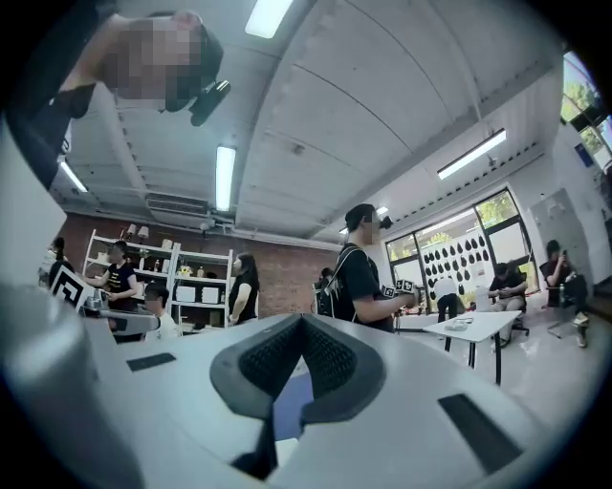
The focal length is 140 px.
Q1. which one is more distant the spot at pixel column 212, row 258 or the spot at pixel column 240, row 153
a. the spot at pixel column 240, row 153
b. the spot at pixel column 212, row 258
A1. b

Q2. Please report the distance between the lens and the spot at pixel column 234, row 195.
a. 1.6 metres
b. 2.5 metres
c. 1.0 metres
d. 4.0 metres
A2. b

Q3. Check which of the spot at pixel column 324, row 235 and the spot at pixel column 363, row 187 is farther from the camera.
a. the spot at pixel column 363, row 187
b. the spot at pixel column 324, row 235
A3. b

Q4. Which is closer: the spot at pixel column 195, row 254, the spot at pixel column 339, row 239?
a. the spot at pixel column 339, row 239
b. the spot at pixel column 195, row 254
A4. b

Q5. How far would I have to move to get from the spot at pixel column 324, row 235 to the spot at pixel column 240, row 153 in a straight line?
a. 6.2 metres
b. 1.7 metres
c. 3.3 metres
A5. c

